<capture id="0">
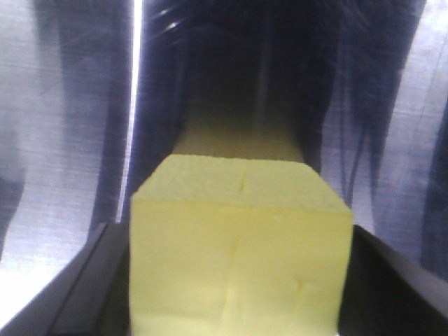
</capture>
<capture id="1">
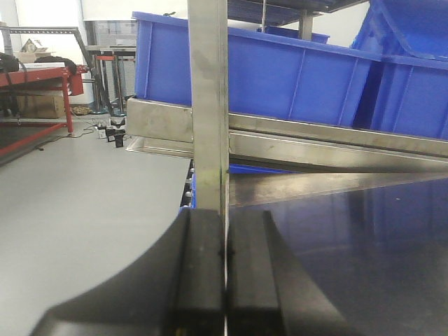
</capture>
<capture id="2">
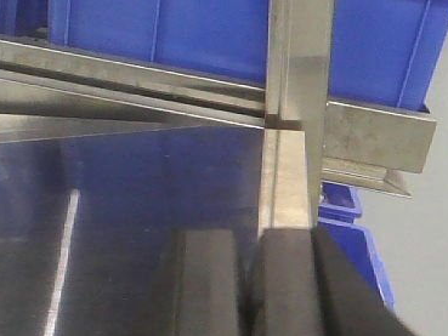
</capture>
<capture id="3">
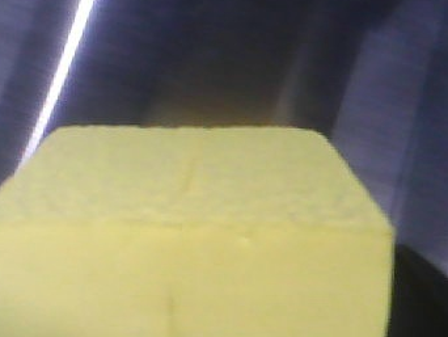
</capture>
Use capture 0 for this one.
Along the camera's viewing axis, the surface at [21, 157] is 13.3 cm out.
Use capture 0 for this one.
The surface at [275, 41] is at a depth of 12.4 cm.
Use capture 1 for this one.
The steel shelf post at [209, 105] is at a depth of 59.1 cm.
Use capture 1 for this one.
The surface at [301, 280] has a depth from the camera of 7.9 cm.
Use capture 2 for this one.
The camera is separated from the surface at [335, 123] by 65.7 cm.
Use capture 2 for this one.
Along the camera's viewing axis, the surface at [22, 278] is 36.7 cm out.
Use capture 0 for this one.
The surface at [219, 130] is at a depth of 13.2 cm.
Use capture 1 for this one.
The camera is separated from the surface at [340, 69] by 66.0 cm.
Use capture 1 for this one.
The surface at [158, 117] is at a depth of 64.4 cm.
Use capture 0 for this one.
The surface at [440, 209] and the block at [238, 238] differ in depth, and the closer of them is the block at [238, 238].
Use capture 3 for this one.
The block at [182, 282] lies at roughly 7.4 cm from the camera.
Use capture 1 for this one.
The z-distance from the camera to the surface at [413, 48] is 94.2 cm.
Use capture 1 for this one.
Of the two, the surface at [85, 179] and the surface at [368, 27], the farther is the surface at [85, 179].
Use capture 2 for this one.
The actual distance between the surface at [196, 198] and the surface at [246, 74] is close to 25.1 cm.
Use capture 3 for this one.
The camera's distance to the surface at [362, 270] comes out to 7.6 cm.
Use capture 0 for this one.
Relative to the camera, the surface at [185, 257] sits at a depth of 7.6 cm.
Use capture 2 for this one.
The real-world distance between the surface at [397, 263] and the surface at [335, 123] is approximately 112.1 cm.
